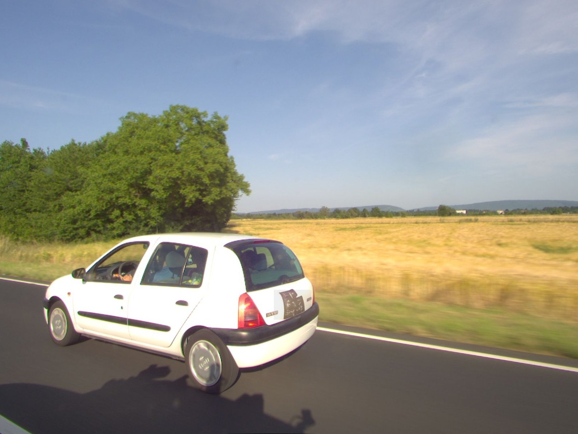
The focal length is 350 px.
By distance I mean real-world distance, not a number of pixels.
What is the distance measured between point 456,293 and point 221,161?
19913 millimetres

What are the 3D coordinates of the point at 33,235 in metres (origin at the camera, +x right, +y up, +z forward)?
(-19.78, -1.39, 26.29)

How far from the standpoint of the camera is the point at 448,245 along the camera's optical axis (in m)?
21.5

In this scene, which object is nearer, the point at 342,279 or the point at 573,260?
the point at 342,279

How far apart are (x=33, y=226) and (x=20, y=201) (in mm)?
9749

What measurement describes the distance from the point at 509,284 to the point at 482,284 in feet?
1.82

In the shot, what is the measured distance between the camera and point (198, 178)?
2641 cm

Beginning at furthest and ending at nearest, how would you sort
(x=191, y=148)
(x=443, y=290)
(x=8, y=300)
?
(x=191, y=148)
(x=443, y=290)
(x=8, y=300)

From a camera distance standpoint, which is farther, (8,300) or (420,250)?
(420,250)

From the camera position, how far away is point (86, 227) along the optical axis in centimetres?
2691

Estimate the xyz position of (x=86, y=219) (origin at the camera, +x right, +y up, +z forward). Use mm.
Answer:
(-15860, -178, 26905)

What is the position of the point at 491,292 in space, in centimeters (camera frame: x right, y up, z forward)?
(431, -154, 782)

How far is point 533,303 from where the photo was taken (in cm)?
731

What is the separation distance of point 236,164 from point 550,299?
30451 millimetres

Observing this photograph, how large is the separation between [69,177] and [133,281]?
3240 cm

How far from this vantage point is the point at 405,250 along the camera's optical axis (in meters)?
17.9

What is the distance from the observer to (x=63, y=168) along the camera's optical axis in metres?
32.1

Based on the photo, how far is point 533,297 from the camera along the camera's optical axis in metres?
7.41

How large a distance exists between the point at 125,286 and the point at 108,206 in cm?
2526

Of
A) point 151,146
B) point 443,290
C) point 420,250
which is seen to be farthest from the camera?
point 151,146

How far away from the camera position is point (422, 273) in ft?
29.2

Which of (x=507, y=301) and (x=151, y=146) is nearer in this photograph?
(x=507, y=301)

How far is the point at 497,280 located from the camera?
7897 millimetres
